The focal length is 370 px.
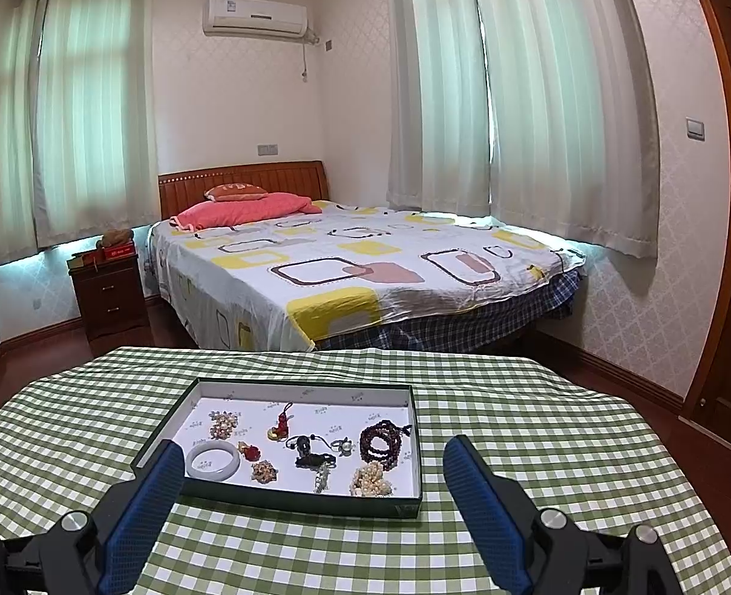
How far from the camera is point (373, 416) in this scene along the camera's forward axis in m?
0.506

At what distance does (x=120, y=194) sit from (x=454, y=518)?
104.11 inches

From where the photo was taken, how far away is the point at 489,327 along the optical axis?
46.20 inches

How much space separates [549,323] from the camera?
1774mm

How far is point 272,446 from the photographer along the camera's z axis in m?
0.441

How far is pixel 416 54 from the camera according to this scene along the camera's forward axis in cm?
193.3

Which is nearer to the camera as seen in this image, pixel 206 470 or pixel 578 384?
pixel 206 470

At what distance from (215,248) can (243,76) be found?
6.544 feet

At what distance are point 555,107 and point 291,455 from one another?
5.838 feet

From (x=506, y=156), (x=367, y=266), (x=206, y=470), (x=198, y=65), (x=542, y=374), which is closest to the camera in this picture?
(x=206, y=470)

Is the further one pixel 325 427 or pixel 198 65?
pixel 198 65

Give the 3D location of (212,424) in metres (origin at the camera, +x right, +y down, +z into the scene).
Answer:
(-0.216, 0.179, 0.474)

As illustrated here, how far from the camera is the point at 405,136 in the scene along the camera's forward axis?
2.199 m

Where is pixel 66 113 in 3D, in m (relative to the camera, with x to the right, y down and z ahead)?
(-1.873, -1.332, 1.627)

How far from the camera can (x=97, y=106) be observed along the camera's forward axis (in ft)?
5.879

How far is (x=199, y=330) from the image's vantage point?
4.397 feet

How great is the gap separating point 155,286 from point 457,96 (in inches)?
92.52
